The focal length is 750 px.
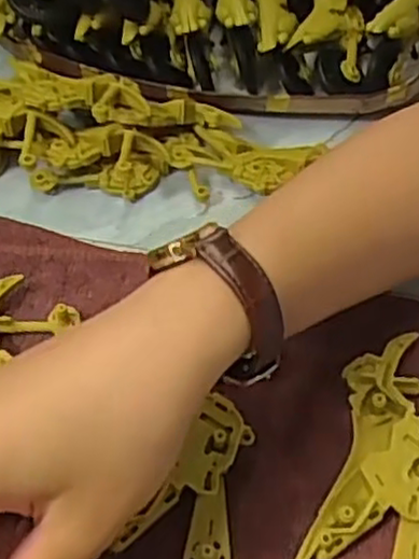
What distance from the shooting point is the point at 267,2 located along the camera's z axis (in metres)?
0.411

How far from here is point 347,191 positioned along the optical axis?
0.908 feet

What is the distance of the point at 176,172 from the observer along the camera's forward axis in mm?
396

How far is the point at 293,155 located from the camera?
39.1cm

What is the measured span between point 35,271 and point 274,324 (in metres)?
0.150

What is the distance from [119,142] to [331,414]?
0.178 metres

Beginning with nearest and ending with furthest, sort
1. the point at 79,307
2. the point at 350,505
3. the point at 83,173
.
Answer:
the point at 350,505 → the point at 79,307 → the point at 83,173

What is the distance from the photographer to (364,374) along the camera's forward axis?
1.024 ft

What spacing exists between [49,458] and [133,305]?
0.170 feet

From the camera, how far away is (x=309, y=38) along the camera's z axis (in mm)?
404

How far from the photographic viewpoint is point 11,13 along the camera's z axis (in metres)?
0.407

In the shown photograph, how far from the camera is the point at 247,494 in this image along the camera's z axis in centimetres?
29.6

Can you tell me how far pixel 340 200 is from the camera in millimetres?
275

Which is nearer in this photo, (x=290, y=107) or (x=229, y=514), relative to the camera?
(x=229, y=514)

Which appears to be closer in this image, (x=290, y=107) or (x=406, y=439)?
(x=406, y=439)

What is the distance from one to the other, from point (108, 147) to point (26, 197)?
0.161ft

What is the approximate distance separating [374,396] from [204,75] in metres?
0.208

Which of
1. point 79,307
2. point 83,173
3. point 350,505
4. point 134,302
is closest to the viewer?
point 134,302

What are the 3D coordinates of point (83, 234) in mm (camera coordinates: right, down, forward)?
(-63, -23, 380)

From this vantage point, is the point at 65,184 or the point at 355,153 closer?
the point at 355,153

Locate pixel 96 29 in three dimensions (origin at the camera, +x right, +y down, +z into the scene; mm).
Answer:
(-63, -138, 406)

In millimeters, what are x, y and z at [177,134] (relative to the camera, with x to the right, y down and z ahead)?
(-18, -79, 405)

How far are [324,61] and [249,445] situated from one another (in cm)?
22.0
